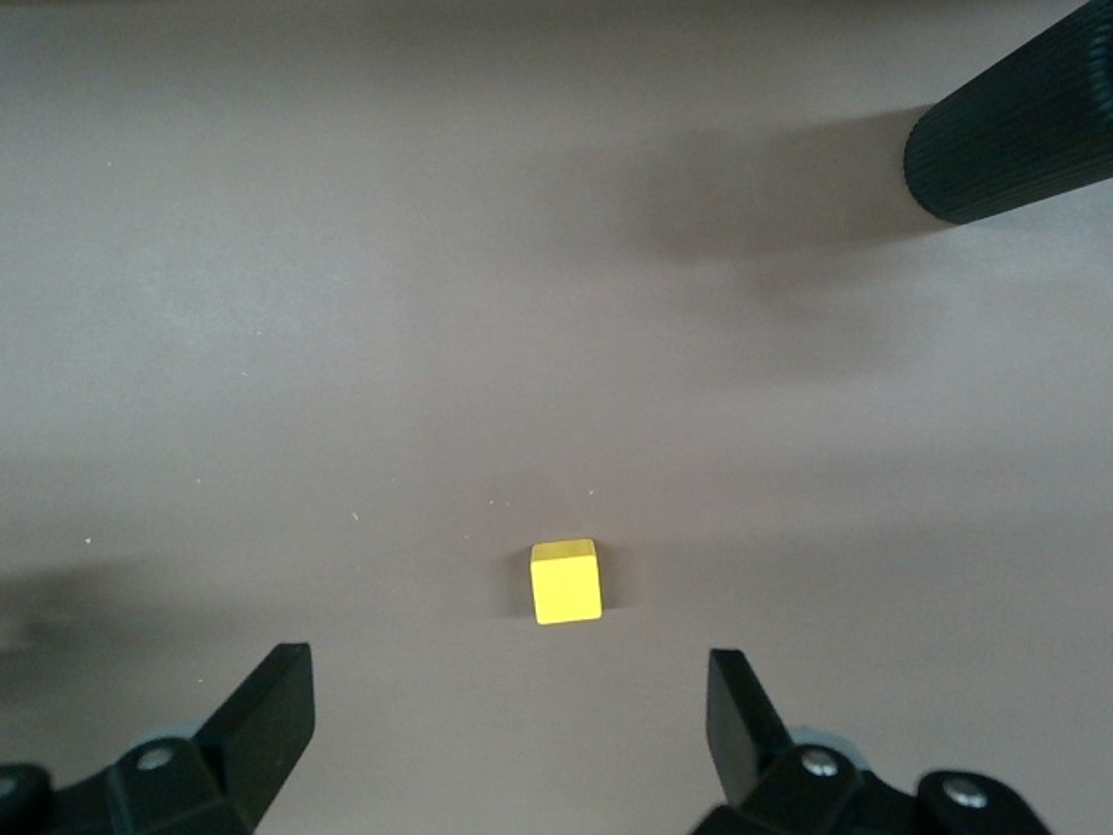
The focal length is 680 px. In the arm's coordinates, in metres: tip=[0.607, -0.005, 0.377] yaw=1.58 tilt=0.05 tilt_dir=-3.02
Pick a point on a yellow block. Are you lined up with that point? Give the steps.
Yellow block: pixel (562, 566)
Going straight down, the gripper lands at: (546, 463)
Offset right in the image ≈ 0.012 m
Offset up in the image ≈ -0.071 m
Image right, in the arm's axes = (cos(yaw), sin(yaw)) = (cos(1.58), sin(1.58)) = (-0.009, 1.000)
Image up, in the arm's axes = (-sin(yaw), cos(yaw)) = (-1.000, -0.009)
Move = offset right × image right + offset up × image up = 0.012 × (-0.009, 1.000) + (-0.071) × (-1.000, -0.009) = (0.071, 0.013) m
New position = tip + move = (0.607, -0.005) + (0.071, 0.013) = (0.678, 0.008) m
Length of the move = √(0.071² + 0.013²) = 0.072 m
Lined up (within 0.02 m)? 0.072 ≥ 0.02, so no
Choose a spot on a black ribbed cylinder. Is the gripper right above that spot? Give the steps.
Black ribbed cylinder: pixel (1021, 138)
Going straight down, the gripper lands at: (546, 463)
Offset right in the image ≈ 0.285 m
Offset up in the image ≈ 0.204 m
Image right, in the arm's axes = (cos(yaw), sin(yaw)) = (cos(1.58), sin(1.58)) = (-0.009, 1.000)
Image up, in the arm's axes = (-sin(yaw), cos(yaw)) = (-1.000, -0.009)
Move = offset right × image right + offset up × image up = 0.285 × (-0.009, 1.000) + 0.204 × (-1.000, -0.009) = (-0.207, 0.283) m
New position = tip + move = (0.607, -0.005) + (-0.207, 0.283) = (0.400, 0.278) m
Length of the move = √((-0.207)² + 0.283²) = 0.351 m
Lined up (within 0.02 m)? 0.351 ≥ 0.02, so no
